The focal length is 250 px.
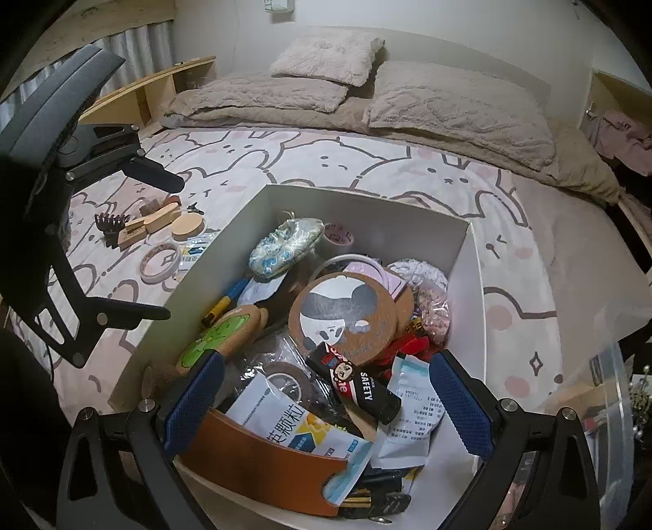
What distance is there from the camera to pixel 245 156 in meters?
0.596

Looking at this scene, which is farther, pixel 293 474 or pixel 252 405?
pixel 252 405

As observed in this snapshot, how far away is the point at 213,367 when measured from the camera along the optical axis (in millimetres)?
97

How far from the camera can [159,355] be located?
0.180 metres

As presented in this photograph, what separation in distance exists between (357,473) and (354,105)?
917 millimetres

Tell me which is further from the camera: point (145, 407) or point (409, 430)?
point (409, 430)

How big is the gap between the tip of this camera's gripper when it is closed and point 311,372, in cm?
5.8

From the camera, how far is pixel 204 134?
2.424ft

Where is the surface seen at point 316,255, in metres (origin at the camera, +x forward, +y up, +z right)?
(0.276, 0.028, -0.013)

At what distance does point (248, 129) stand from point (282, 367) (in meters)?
0.854

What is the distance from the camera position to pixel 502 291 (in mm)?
320

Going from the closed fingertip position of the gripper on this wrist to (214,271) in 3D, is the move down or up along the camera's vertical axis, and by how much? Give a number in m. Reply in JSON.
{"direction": "up", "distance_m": 0.047}

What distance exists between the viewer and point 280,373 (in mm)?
168

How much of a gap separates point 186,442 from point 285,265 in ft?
0.602

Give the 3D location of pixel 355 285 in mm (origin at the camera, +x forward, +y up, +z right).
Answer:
(233, -4, 26)

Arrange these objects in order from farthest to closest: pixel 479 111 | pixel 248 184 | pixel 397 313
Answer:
pixel 479 111 > pixel 248 184 > pixel 397 313

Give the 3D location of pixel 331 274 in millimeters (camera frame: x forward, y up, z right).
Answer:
(246, 6, 4)

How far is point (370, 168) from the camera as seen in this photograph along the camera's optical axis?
538 millimetres

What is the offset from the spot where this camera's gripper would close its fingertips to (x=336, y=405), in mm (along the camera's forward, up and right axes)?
(40, -55, 5)

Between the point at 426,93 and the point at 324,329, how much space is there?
2.622 ft

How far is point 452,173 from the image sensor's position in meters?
0.535

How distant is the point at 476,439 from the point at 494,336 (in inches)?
10.81

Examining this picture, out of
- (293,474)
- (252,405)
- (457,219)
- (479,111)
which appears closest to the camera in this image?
(293,474)

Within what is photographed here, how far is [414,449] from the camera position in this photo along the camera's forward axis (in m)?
0.164

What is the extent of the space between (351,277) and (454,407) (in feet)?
0.552

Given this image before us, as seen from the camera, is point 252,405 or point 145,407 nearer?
point 145,407

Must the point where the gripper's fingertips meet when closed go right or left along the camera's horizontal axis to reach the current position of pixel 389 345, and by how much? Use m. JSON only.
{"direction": "right", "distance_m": 0.051}
